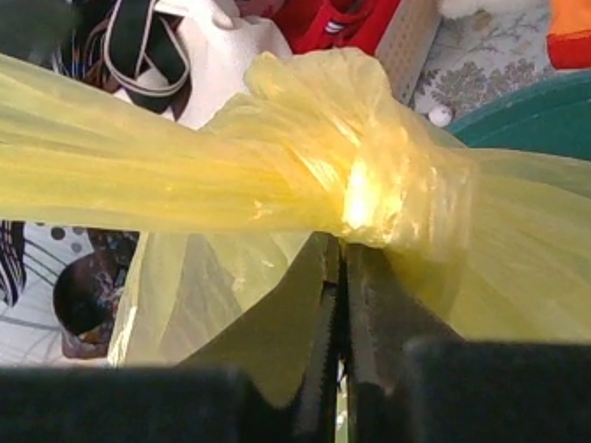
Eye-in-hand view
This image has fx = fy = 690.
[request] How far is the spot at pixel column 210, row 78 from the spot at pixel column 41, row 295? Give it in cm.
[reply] 30.3 cm or so.
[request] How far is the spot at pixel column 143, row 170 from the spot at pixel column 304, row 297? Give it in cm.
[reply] 4.9 cm or so.
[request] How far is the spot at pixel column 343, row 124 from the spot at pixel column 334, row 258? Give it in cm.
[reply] 3.0 cm or so.
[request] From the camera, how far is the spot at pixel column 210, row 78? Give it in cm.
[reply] I'd say 65.9 cm.
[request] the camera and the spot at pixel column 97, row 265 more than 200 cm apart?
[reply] No
